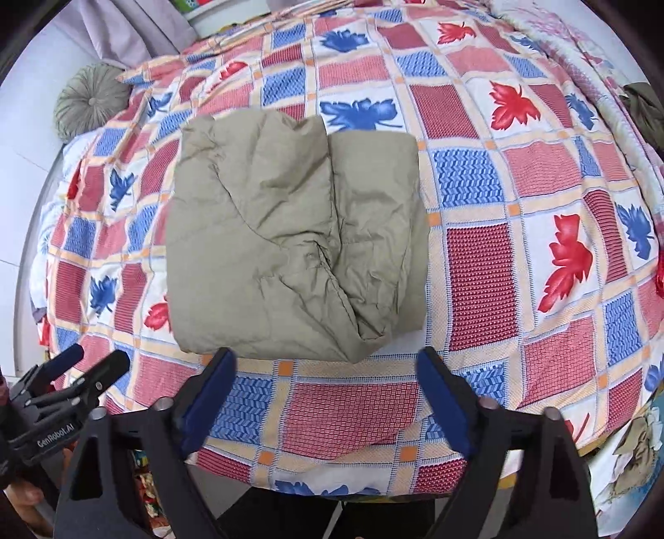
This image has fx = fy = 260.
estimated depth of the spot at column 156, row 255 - 0.387 m
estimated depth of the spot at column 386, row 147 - 0.224 m
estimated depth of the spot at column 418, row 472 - 0.211 m
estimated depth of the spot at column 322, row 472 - 0.241 m
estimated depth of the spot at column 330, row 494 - 0.234 m
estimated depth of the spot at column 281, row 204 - 0.233 m
